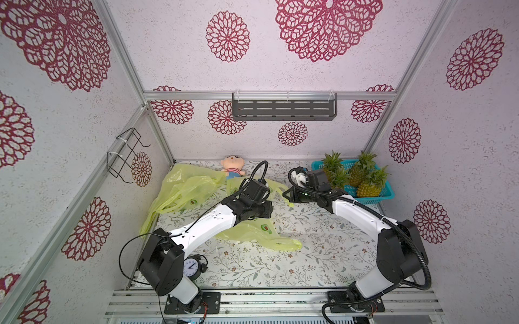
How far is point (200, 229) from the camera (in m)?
0.497
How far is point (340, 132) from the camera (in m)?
1.142
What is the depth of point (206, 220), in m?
0.522
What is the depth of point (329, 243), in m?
0.908
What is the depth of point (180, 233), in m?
0.470
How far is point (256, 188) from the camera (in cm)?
63.7
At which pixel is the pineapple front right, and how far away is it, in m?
(372, 186), 0.952 m
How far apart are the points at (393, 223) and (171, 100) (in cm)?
102.5
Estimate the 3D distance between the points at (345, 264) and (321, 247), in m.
0.114
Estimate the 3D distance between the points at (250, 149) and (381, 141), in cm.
73.7
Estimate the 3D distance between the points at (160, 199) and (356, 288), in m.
0.949
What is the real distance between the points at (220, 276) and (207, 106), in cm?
78.9
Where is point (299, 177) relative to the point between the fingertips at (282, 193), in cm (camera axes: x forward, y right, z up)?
-5.9, 6.3, 7.1
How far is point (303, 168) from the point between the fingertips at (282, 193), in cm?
14.5
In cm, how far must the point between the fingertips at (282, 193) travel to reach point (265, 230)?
17.6
